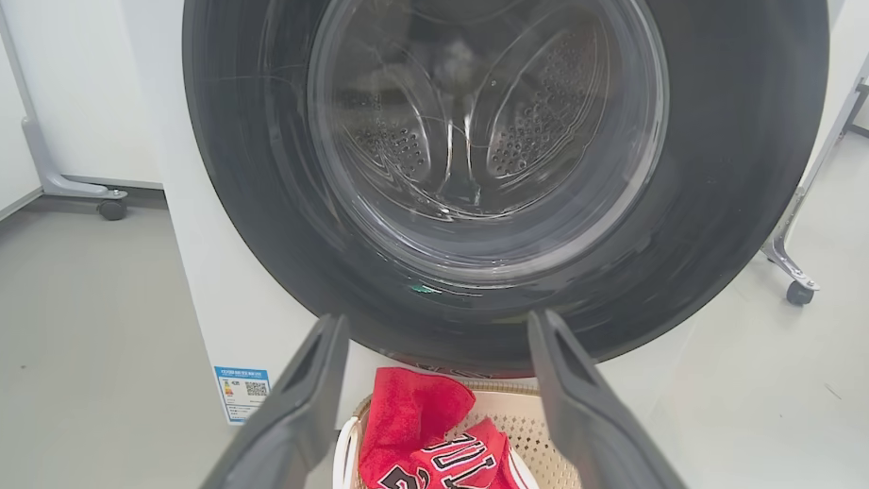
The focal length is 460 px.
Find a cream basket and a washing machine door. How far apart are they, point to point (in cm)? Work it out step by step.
Cream basket: pixel (531, 423), depth ≈ 57.5 cm
Washing machine door: pixel (733, 101), depth ≈ 31.6 cm
Gap across the image ≈ 33.2 cm
Depth gap = 57.5 - 31.6 = 25.9 cm
Total distance = sqrt(gap across the image^2 + depth gap^2) = sqrt(33.2^2 + 25.9^2) = 42.1 cm
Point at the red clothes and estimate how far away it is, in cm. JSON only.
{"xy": [440, 488], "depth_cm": 46.8}
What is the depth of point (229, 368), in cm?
56.4
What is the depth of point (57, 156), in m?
1.040
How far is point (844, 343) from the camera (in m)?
0.937
